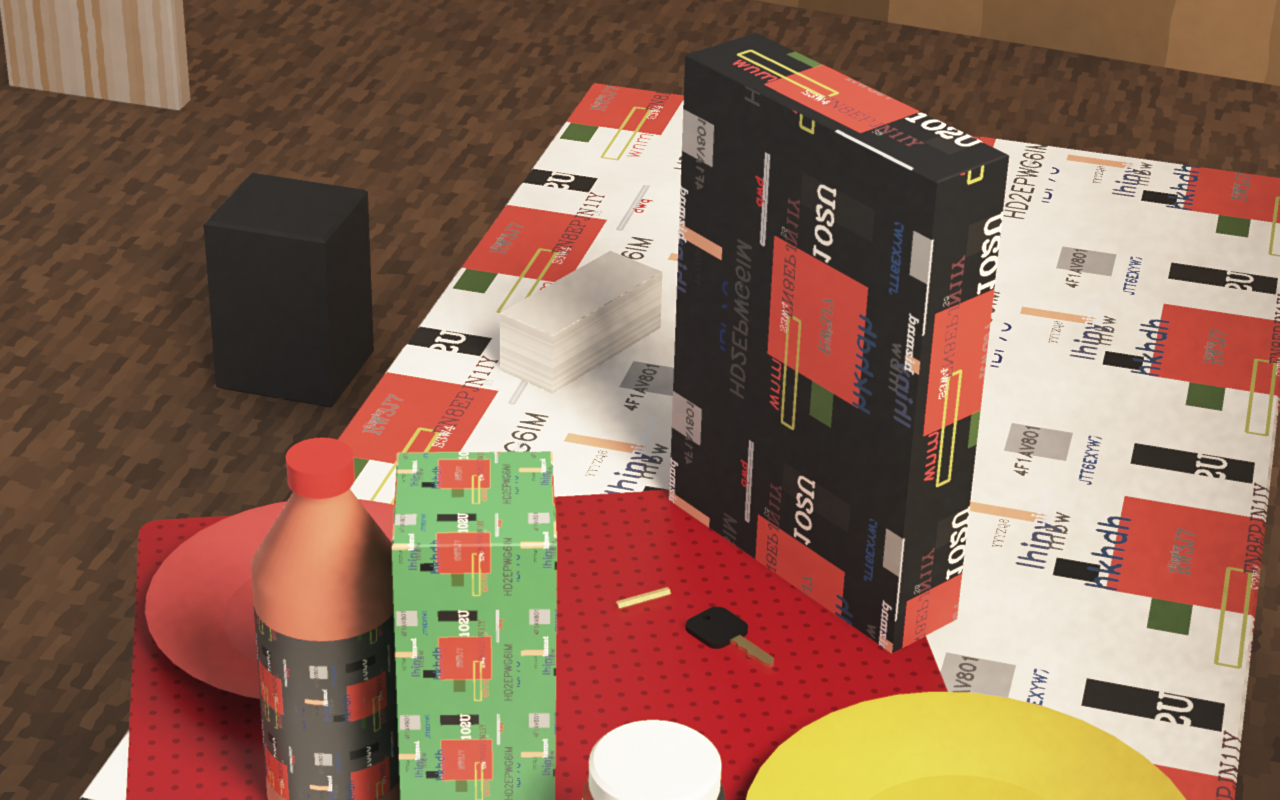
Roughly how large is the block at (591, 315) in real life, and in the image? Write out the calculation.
Actual size ~ 12.0 cm
Opposite edges: (500, 367), (661, 276)
Size in pixels = sqrt((661 - 500)**2 + (367 - 276)**2) = 185 px
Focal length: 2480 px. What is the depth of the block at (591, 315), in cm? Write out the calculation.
Depth = focal length * actual size / size in pixels = 2480 * 12.0 / 185 = 160.9 cm
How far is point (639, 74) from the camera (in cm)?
350.1
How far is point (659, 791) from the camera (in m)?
1.055
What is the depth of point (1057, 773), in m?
1.221
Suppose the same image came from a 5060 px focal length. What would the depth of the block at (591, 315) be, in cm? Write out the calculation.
Depth = focal length * actual size / size in pixels = 5060 * 12.0 / 185 = 328.2 cm
